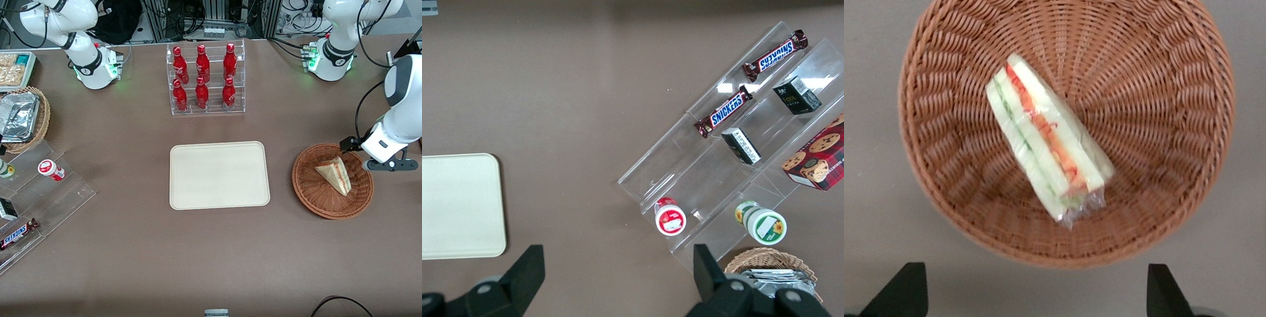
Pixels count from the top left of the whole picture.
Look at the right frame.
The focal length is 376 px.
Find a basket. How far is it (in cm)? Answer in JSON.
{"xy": [950, 57], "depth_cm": 34.0}
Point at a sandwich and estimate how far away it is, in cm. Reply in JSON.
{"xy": [1047, 145], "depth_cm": 28.6}
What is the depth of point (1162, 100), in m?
0.360
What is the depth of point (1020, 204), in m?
0.394
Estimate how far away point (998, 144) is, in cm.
37.3
